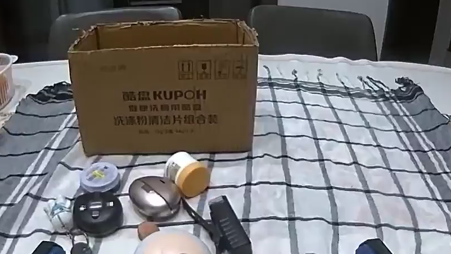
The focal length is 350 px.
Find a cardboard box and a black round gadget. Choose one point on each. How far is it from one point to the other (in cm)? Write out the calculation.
Cardboard box: pixel (152, 87), depth ≈ 41.0 cm
Black round gadget: pixel (96, 214), depth ≈ 33.7 cm
Difference in the image plane ≈ 14.7 cm
Depth difference = 41.0 - 33.7 = 7.3 cm
Total distance = √(difference in the image plane² + depth difference²) = √(14.7² + 7.3²) = 16.4 cm
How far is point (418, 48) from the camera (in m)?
2.756
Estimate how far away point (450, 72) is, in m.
0.810
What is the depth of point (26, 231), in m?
0.342
